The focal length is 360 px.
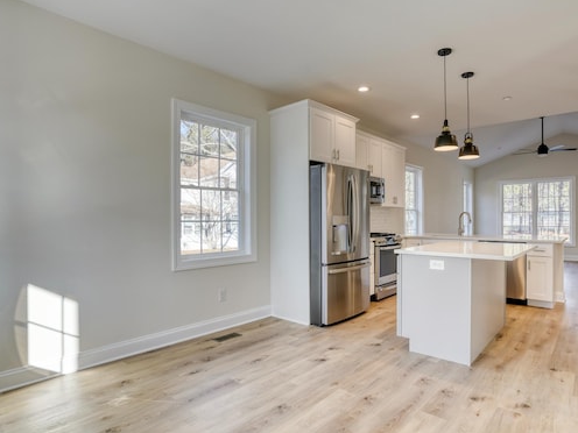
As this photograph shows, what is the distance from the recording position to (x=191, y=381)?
258cm

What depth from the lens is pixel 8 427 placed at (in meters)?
2.05

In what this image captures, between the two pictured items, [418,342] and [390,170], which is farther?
[390,170]

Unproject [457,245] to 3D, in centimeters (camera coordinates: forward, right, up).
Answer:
(353, 172, -29)

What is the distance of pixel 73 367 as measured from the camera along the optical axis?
278 centimetres

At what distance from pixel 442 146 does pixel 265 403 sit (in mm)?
2674

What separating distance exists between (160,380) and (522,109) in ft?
17.8

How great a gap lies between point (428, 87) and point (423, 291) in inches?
96.8

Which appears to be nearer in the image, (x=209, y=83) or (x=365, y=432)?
(x=365, y=432)

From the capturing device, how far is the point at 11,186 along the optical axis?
2.53m

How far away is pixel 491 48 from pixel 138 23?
299cm

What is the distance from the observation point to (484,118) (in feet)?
17.2

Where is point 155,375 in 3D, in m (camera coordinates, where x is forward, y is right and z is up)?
(2.69, -0.98, -1.18)

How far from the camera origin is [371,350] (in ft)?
10.1

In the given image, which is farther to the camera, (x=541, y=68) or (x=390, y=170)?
(x=390, y=170)

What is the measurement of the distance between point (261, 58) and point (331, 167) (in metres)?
1.29

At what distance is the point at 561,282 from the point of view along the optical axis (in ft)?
15.1

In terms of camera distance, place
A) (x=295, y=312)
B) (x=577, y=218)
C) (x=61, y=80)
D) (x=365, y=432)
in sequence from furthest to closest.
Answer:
(x=577, y=218) > (x=295, y=312) > (x=61, y=80) > (x=365, y=432)

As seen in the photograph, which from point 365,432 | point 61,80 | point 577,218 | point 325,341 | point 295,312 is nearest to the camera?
point 365,432

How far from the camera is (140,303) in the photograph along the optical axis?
125 inches

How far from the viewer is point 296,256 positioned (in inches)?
157

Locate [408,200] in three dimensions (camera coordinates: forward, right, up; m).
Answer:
(7.13, 2.45, 0.32)

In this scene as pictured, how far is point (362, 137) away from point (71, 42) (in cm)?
358
